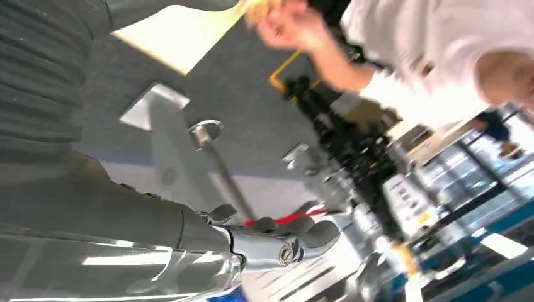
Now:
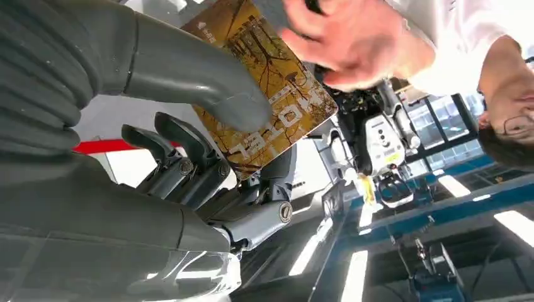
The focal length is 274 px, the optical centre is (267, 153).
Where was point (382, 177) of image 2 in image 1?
[418, 243]
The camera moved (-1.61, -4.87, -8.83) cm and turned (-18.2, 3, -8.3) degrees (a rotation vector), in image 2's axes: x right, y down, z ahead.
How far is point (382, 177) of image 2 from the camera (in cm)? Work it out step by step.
In image 1: (418, 243)
Lens distortion: small
Corrected for the turn = (418, 243) rotated by (18.2, -3, 8.3) degrees = (384, 170)
Parallax in y = 170 - 177 = -7 px, too small to triangulate
Depth ≈ 197.4 cm
